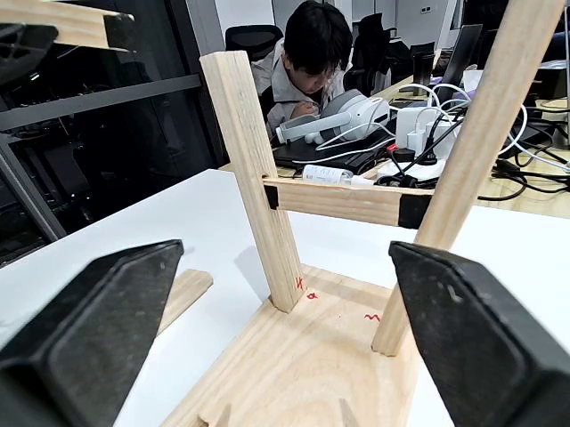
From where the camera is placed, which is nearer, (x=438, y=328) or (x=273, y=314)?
(x=438, y=328)

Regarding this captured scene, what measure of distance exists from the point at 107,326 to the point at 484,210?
1.498ft

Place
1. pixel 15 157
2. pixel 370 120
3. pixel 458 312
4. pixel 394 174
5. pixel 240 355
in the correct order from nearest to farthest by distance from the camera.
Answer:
pixel 458 312 → pixel 240 355 → pixel 394 174 → pixel 370 120 → pixel 15 157

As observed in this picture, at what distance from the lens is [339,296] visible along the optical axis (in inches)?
10.05

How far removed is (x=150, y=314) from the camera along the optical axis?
7.6 cm

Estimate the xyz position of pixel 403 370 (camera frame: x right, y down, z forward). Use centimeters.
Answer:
(8.3, 9.9, 19.0)

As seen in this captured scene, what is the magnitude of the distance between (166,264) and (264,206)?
0.461 feet

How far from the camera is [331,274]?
0.282 meters

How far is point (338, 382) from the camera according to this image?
7.47 inches

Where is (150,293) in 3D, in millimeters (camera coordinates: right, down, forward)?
(-38, 18, 77)

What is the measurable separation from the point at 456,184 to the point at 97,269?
15.3 cm

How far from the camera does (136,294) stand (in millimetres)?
70

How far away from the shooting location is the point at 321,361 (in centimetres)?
20.4

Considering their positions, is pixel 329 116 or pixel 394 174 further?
pixel 329 116

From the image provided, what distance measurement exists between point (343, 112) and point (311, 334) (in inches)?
21.70

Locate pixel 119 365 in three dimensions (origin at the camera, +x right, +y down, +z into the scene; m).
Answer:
(-0.039, 0.032, 0.064)

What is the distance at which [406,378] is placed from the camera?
185mm

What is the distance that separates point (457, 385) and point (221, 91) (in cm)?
20.5

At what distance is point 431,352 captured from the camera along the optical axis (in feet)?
0.238

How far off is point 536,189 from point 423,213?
411mm

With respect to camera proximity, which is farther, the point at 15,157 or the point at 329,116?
the point at 15,157

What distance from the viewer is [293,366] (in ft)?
0.669

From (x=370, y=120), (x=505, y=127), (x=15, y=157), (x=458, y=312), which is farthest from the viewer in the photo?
(x=15, y=157)
